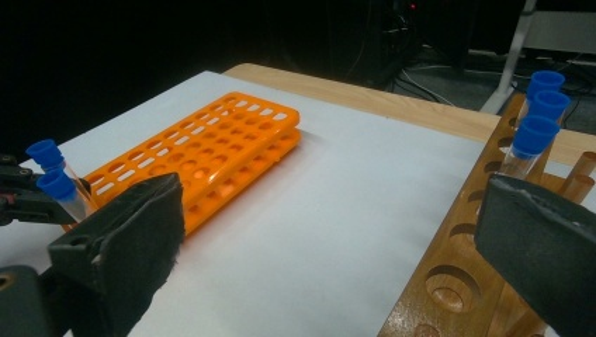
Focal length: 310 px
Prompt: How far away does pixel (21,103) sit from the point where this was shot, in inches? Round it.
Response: 33

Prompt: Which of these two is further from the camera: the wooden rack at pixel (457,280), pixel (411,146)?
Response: pixel (411,146)

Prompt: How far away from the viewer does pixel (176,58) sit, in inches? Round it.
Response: 49

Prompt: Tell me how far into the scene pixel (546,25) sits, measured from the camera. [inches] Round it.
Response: 50

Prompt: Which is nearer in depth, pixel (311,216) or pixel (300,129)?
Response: pixel (311,216)

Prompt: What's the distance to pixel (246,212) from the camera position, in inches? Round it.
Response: 12

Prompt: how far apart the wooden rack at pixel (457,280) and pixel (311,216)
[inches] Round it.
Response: 6

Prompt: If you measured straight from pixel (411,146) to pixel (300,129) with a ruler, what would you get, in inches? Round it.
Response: 6

